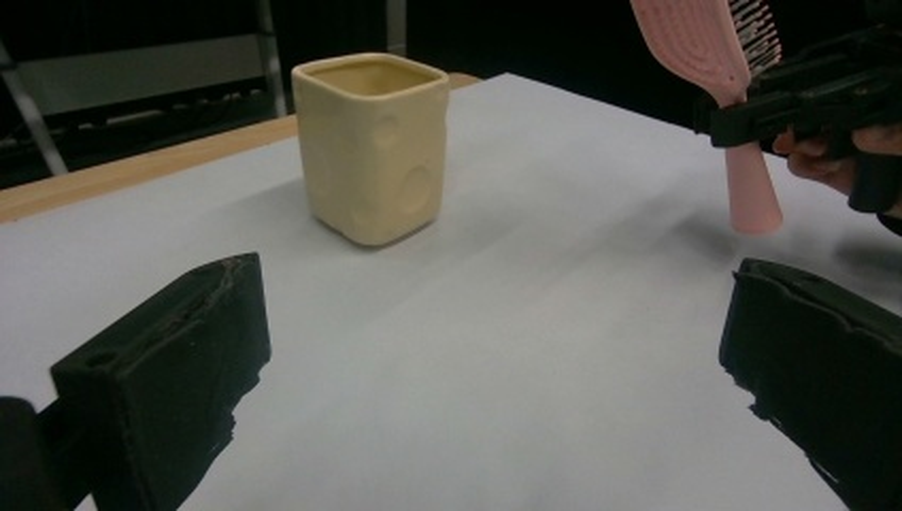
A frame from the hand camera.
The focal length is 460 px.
Question: To slide the pink brush at (711, 41) toward the centre of the photo, which side of it should I push, right or left?
Answer: Right

Question: Were the pink brush at (711, 41) swapped with the cup at (352, 111), would the pink brush at (711, 41) move toward the right side of the frame?
Answer: No

